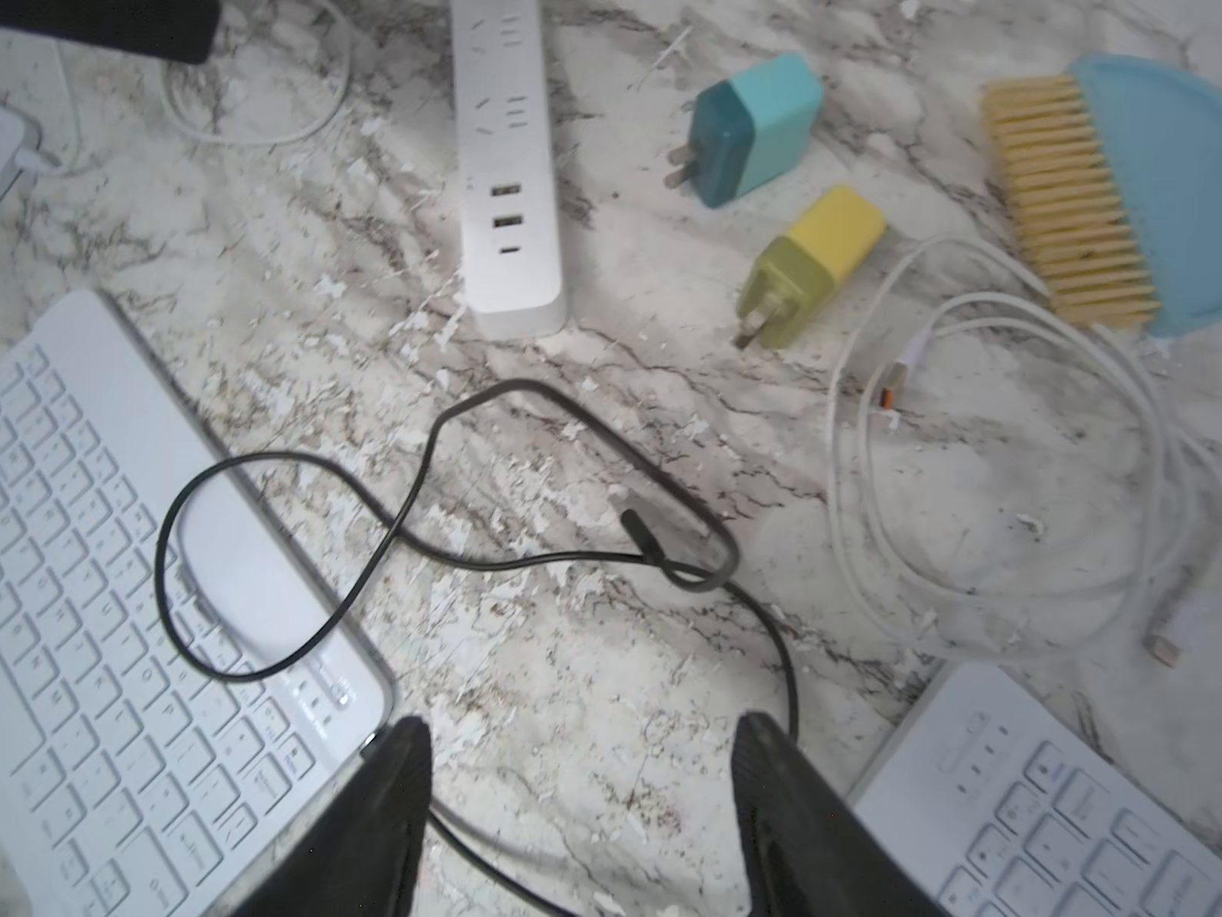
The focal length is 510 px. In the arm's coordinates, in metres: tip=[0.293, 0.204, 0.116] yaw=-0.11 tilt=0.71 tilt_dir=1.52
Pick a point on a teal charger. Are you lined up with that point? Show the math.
Teal charger: pixel (755, 116)
Spot straight below the gripper: (586, 666)
Gap right in the picture ≈ 0.066 m
Gap up in the picture ≈ 0.191 m
Picture right, in the arm's axes = (cos(yaw), sin(yaw)) = (cos(-0.11), sin(-0.11)) = (0.994, -0.110)
Picture up, in the arm's axes = (-sin(yaw), cos(yaw)) = (0.110, 0.994)
Move = gap right * picture right + gap up * picture up = 0.066 * (0.994, -0.110) + 0.191 * (0.110, 0.994) = (0.087, 0.183) m
Goal = tip + move = (0.293, 0.204) + (0.087, 0.183) = (0.380, 0.387) m
Distance to move = sqrt(0.087^2 + 0.183^2) = 0.203 m
Lined up (within 0.02 m)? 0.203 >= 0.02, so no
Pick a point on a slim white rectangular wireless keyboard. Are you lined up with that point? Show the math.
Slim white rectangular wireless keyboard: pixel (1004, 816)
Spot straight below the gripper: (586, 666)
Gap right in the picture ≈ 0.145 m
Gap up in the picture ≈ -0.043 m
Picture right, in the arm's axes = (cos(yaw), sin(yaw)) = (cos(-0.11), sin(-0.11)) = (0.994, -0.110)
Picture up, in the arm's axes = (-sin(yaw), cos(yaw)) = (0.110, 0.994)
Move = gap right * picture right + gap up * picture up = 0.145 * (0.994, -0.110) + (-0.043) * (0.110, 0.994) = (0.139, -0.059) m
Goal = tip + move = (0.293, 0.204) + (0.139, -0.059) = (0.432, 0.145) m
Distance to move = sqrt(0.139^2 + (-0.059)^2) = 0.151 m
Lined up (within 0.02 m)? 0.151 >= 0.02, so no
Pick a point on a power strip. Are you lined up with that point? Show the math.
Power strip: pixel (505, 157)
Spot straight below the gripper: (586, 666)
Gap right in the picture ≈ -0.034 m
Gap up in the picture ≈ 0.195 m
Picture right, in the arm's axes = (cos(yaw), sin(yaw)) = (cos(-0.11), sin(-0.11)) = (0.994, -0.110)
Picture up, in the arm's axes = (-sin(yaw), cos(yaw)) = (0.110, 0.994)
Move = gap right * picture right + gap up * picture up = -0.034 * (0.994, -0.110) + 0.195 * (0.110, 0.994) = (-0.012, 0.198) m
Goal = tip + move = (0.293, 0.204) + (-0.012, 0.198) = (0.281, 0.402) m
Distance to move = sqrt((-0.012)^2 + 0.198^2) = 0.198 m
Lined up (within 0.02 m)? 0.198 >= 0.02, so no
